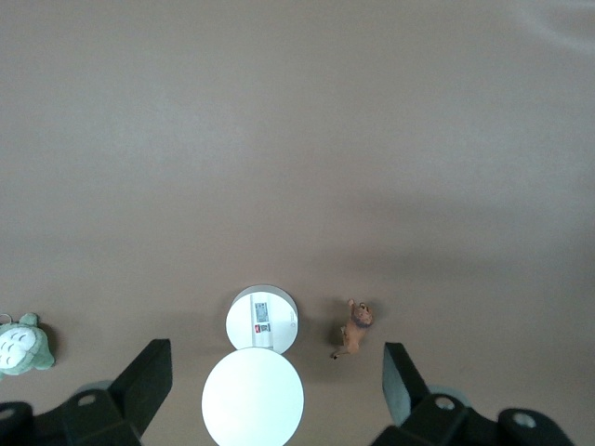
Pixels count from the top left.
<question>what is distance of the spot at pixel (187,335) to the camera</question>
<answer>The camera is 62.3 centimeters from the spot at pixel (187,335).</answer>
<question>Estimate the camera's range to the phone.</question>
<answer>I can't find the phone in this picture.</answer>
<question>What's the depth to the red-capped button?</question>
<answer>There isn't a red-capped button in this view.</answer>
